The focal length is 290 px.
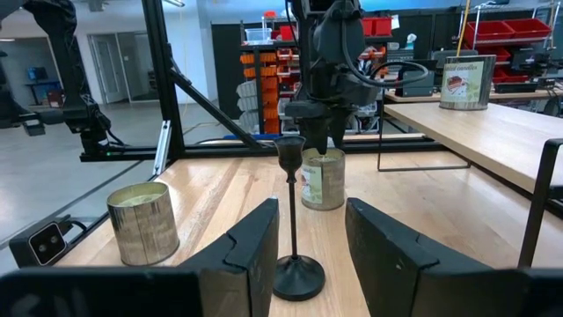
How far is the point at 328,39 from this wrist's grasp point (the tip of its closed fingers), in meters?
0.32

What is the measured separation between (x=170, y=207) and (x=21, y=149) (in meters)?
5.00

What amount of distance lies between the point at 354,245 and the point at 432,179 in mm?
566

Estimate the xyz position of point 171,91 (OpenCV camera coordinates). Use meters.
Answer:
(-0.283, -0.174, 0.715)

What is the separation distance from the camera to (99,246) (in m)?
0.41

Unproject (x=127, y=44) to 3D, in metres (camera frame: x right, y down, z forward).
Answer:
(-2.616, -1.937, 4.719)

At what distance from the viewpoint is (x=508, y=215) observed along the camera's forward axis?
44.1cm

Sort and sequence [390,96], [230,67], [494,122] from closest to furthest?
1. [494,122]
2. [390,96]
3. [230,67]

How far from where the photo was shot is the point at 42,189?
2624mm

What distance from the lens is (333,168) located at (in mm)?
460

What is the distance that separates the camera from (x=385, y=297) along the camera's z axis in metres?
0.07

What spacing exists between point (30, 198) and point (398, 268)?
3283 mm

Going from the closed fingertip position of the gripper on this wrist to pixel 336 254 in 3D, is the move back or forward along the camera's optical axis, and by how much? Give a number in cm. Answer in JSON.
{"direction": "forward", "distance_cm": 26.4}

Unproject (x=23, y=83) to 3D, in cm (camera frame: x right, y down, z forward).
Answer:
(-427.8, -126.7, 463.2)

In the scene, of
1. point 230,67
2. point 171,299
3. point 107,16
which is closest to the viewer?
point 171,299

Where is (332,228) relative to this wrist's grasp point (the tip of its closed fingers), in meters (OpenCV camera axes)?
(0.064, 0.084, 0.320)

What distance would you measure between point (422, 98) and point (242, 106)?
65.92 inches

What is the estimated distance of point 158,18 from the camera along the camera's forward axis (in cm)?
66.5

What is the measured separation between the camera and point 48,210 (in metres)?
2.25

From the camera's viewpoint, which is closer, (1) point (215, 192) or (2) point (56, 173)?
(1) point (215, 192)

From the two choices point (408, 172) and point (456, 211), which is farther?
point (408, 172)

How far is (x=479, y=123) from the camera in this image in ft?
1.31

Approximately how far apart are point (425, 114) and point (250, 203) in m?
0.34

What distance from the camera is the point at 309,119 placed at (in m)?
0.47

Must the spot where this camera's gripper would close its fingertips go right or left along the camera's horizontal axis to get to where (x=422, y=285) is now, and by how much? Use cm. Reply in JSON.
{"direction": "right", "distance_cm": 1.7}

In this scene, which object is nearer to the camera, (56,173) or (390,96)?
(390,96)

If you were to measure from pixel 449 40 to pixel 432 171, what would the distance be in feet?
14.91
